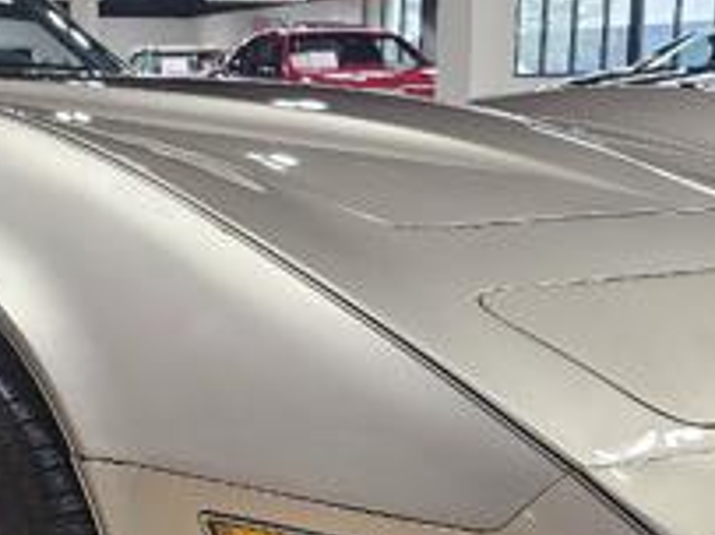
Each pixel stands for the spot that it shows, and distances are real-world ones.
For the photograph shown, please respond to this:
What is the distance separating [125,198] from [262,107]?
615mm

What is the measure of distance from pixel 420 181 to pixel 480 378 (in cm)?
49

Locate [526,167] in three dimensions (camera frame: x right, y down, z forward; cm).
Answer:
(21, -12, 197)

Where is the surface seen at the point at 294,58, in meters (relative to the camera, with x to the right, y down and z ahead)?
(-0.61, -1.94, 14.35)

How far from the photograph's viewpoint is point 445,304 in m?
1.46

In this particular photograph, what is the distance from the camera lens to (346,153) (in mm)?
1884

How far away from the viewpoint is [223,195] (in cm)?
157

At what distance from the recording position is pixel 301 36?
14.6 metres

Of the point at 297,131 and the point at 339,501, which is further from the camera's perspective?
the point at 297,131

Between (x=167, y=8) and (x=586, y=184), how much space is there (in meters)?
48.2

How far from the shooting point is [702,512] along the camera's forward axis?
51.4 inches

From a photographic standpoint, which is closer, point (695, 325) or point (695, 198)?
point (695, 325)

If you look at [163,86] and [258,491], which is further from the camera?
[163,86]

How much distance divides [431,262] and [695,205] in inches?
20.2

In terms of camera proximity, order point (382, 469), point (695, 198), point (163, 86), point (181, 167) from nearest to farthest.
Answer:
point (382, 469) < point (181, 167) < point (695, 198) < point (163, 86)

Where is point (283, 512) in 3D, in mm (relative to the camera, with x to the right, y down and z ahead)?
(-68, 224, 1374)

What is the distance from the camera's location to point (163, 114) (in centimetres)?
199

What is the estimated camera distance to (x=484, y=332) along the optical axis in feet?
4.69

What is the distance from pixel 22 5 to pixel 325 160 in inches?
63.8

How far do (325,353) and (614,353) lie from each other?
275 mm

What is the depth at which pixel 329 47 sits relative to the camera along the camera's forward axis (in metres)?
14.6

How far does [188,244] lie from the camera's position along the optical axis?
4.87ft

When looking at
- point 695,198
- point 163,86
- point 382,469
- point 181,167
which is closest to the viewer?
point 382,469
